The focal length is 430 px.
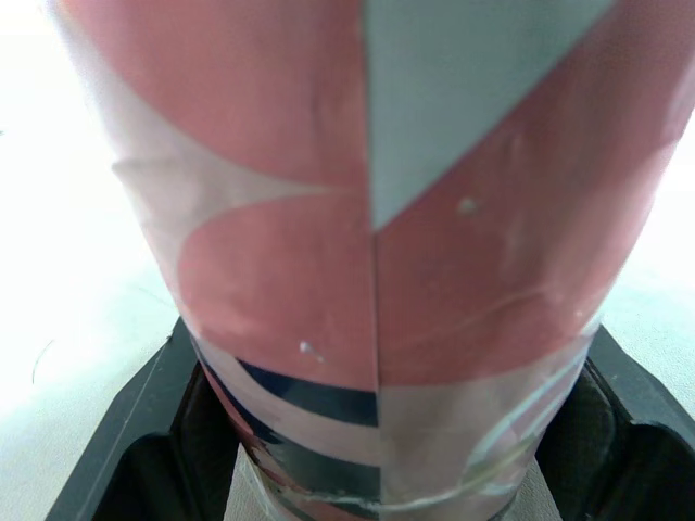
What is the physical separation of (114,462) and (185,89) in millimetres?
49

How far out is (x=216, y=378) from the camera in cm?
6.3

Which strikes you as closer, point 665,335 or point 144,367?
point 144,367

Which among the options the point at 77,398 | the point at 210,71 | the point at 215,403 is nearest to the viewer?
the point at 210,71

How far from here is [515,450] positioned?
64mm

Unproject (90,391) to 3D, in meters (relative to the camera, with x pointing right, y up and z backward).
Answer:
(-0.063, -0.032, -0.104)

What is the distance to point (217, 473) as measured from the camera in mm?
68

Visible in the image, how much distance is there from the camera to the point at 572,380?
63 millimetres

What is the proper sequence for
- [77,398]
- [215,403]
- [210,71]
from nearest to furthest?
1. [210,71]
2. [215,403]
3. [77,398]

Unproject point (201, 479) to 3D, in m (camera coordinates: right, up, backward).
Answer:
(-0.023, -0.033, -0.065)

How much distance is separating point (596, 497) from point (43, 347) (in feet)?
0.419

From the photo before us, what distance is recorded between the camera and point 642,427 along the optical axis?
5.7cm

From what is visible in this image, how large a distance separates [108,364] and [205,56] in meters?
0.095

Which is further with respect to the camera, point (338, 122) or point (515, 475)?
point (515, 475)

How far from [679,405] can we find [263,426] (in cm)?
6.0

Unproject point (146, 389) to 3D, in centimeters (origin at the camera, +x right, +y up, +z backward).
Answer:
(-3.1, -2.0, -6.5)

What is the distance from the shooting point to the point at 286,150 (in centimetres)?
4.5

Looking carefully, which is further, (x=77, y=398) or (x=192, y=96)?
(x=77, y=398)

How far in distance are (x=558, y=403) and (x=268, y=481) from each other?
4.7 cm

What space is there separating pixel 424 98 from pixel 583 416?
0.054 m

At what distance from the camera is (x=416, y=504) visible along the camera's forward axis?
61mm

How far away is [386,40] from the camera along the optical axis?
3.9 centimetres

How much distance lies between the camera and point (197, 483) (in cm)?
6.4
